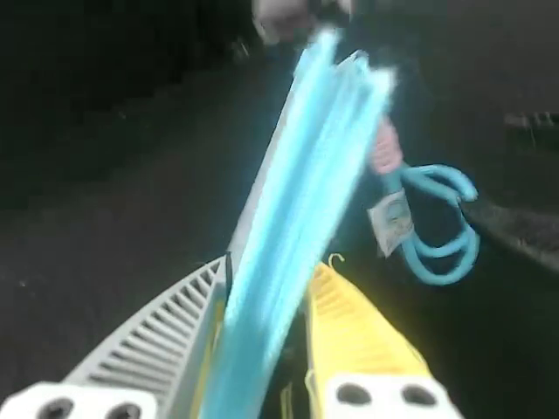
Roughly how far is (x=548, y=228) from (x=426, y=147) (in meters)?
0.212

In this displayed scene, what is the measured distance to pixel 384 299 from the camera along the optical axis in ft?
0.935

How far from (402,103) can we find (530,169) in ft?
0.452

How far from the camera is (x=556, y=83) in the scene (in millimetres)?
389

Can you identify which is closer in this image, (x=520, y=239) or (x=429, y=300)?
(x=520, y=239)

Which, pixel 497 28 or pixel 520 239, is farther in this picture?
pixel 497 28

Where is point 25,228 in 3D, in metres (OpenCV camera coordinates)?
(-0.254, 0.025, 0.415)

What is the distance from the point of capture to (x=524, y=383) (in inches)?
9.39

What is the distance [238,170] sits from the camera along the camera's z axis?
0.404m

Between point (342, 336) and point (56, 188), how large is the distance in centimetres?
43.7

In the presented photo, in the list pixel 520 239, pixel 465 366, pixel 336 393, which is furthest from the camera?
pixel 465 366

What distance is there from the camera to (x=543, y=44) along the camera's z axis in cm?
42.9

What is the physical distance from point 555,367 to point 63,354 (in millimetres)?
345

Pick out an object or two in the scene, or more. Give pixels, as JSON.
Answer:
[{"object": "pouch", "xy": [297, 201]}]

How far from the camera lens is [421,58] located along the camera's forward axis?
17.98 inches

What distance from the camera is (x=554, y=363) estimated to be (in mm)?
242

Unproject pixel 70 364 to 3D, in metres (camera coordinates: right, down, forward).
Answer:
(-0.154, 0.123, 0.307)

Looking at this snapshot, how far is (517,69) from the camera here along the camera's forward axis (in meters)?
0.413
